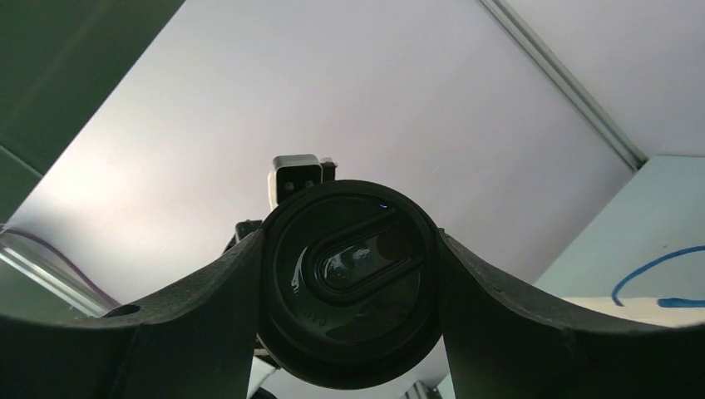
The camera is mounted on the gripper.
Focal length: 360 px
Q1. What's the depth to the black lid at x=349, y=283, in cm?
A1. The picture puts the black lid at x=349, y=283 at a depth of 14.0 cm.

Q2. What distance separates point x=495, y=87 from the camera, in cm?
A2. The distance from the camera to point x=495, y=87 is 77.3 cm.

Q3. So how far away from us is point x=259, y=36 in this picture, in cm?
A3. Point x=259, y=36 lies at roughly 70.7 cm from the camera.

Q4. Check if point x=611, y=264 is closer to camera than point x=207, y=308. (yes/no)
A4. No

Q5. Depth check: is point x=521, y=76 in front of point x=492, y=375 from the camera's point of view? (yes/no)
A5. No

Q6. need distance point x=495, y=87 to the black lid at x=349, y=283
(in cm)
A6. The distance separating point x=495, y=87 and the black lid at x=349, y=283 is roughly 75.4 cm.

